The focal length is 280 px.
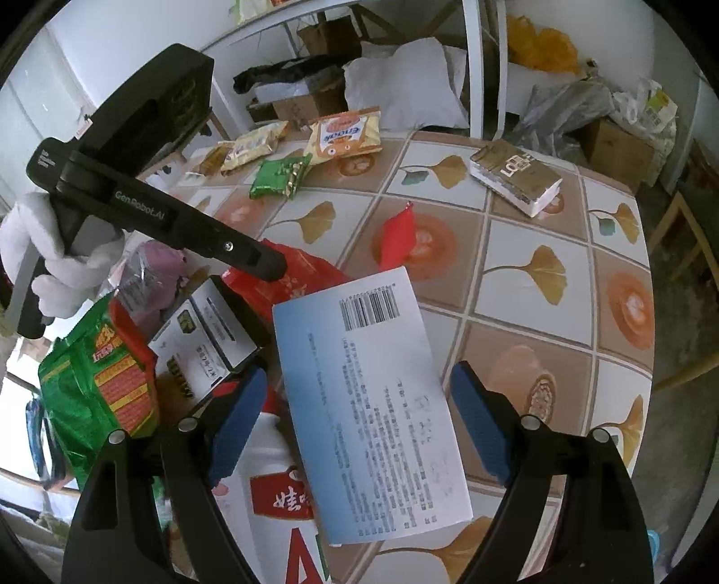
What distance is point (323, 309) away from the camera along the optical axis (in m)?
0.132

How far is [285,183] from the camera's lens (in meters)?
0.256

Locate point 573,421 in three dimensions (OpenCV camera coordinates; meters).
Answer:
(0.135, 0.077, 0.119)

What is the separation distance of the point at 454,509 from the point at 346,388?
0.078 m

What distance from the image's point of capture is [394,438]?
10.6 cm

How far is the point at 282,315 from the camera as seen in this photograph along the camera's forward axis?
13.6cm

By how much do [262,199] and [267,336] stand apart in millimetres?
182

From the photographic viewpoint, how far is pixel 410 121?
109.1 cm

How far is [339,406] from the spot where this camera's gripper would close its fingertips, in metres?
0.020

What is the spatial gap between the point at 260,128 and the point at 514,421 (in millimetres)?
465

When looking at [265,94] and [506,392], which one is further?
[265,94]

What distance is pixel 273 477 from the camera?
0.106m

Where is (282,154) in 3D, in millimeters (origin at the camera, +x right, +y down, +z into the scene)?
(-100, -192, 329)

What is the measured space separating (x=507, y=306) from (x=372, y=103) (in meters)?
1.216

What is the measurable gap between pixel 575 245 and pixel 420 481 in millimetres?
213

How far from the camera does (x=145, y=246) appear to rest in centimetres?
22.5

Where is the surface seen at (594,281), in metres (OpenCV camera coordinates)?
(0.186, -0.012, 0.156)

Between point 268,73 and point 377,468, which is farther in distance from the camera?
point 268,73

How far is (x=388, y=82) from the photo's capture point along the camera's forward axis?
93.9 cm

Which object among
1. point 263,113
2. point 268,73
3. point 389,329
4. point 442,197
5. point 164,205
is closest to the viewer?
point 164,205

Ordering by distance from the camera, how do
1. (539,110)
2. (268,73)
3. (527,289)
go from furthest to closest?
(268,73), (539,110), (527,289)

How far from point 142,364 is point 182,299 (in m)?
0.100

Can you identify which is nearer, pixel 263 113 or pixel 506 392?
pixel 506 392

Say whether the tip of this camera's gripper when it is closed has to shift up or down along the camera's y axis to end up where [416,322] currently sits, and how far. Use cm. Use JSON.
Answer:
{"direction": "up", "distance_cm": 2.5}

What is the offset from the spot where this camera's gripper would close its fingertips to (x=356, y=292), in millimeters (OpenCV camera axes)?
(-1, -39, 3)

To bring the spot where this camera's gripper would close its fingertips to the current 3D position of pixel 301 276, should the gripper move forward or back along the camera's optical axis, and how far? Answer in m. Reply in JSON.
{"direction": "forward", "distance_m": 0.047}

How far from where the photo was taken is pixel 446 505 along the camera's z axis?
0.303 feet
